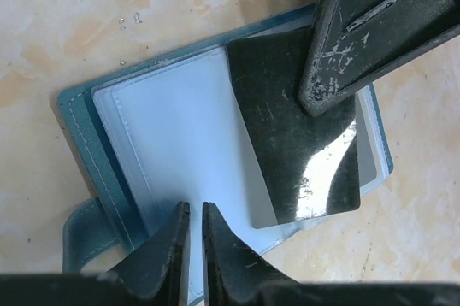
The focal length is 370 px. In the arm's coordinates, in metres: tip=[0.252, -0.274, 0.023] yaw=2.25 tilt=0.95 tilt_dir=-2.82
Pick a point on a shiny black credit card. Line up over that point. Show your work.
Shiny black credit card: pixel (292, 151)
Going straight down, the gripper lands at: (194, 212)
Gap right in the picture ~ 0.049 m
Gap up in the picture ~ 0.025 m
Picture right, in the arm's axes = (cos(yaw), sin(yaw)) = (cos(2.25), sin(2.25)) = (-0.628, 0.778)
Picture up, in the arm's axes = (-sin(yaw), cos(yaw)) = (-0.778, -0.628)
Move = gap right * picture right + gap up * picture up = 0.049 * (-0.628, 0.778) + 0.025 * (-0.778, -0.628) = (-0.050, 0.022) m
Goal = tip + move = (0.252, -0.274) + (-0.050, 0.022) = (0.202, -0.252) m
Distance to move = sqrt((-0.050)**2 + 0.022**2) = 0.055 m
Already lined up (within 0.02 m)? 0.055 >= 0.02, so no
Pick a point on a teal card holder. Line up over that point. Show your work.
Teal card holder: pixel (84, 142)
Going straight down, the gripper lands at: (194, 212)
Gap right in the picture ~ -0.042 m
Gap up in the picture ~ 0.028 m
Picture right, in the arm's axes = (cos(yaw), sin(yaw)) = (cos(2.25), sin(2.25)) = (-0.628, 0.778)
Picture up, in the arm's axes = (-sin(yaw), cos(yaw)) = (-0.778, -0.628)
Move = gap right * picture right + gap up * picture up = -0.042 * (-0.628, 0.778) + 0.028 * (-0.778, -0.628) = (0.005, -0.050) m
Goal = tip + move = (0.252, -0.274) + (0.005, -0.050) = (0.257, -0.324) m
Distance to move = sqrt(0.005**2 + (-0.050)**2) = 0.050 m
Already lined up (within 0.02 m)? 0.050 >= 0.02, so no
